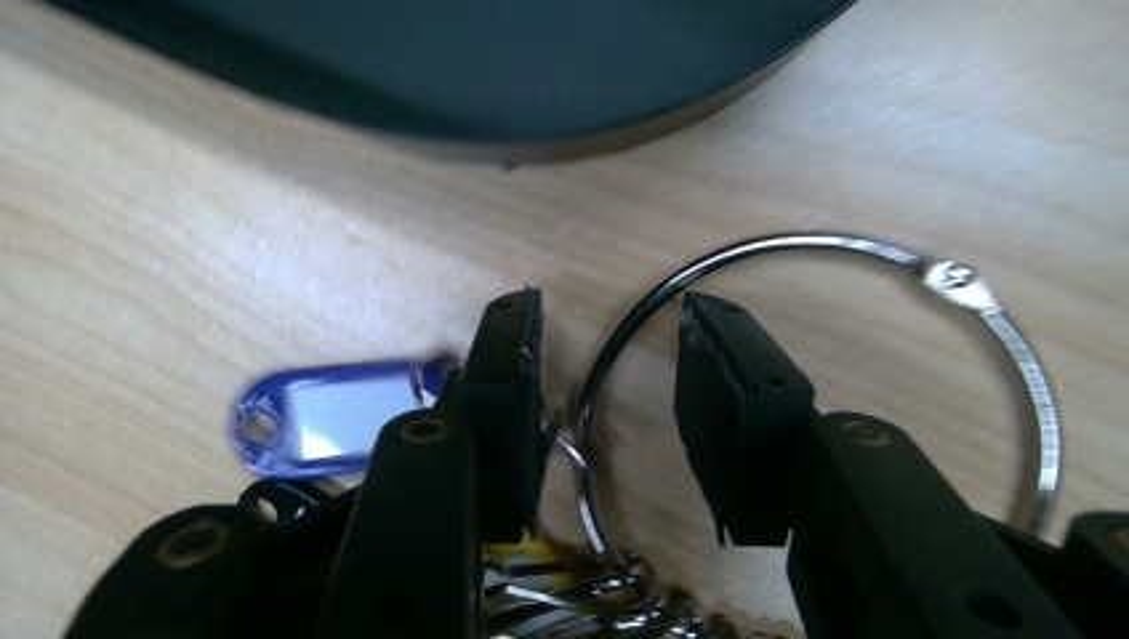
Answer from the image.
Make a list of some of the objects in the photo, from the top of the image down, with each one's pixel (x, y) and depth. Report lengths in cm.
metal key ring: [951, 280], 10.5 cm
blue key tag: [315, 422], 11.6 cm

